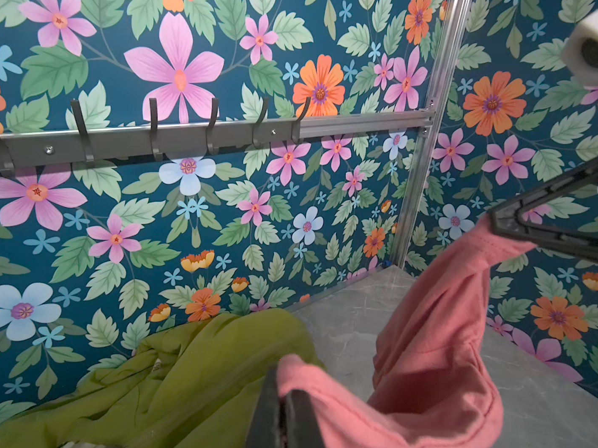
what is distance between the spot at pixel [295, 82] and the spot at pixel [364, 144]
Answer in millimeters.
The distance is about 230 millimeters.
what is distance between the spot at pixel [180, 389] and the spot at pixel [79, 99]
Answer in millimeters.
The distance is about 380 millimeters.
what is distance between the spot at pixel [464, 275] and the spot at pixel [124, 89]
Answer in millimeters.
The distance is about 417 millimeters.
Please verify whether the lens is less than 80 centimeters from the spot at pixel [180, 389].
yep
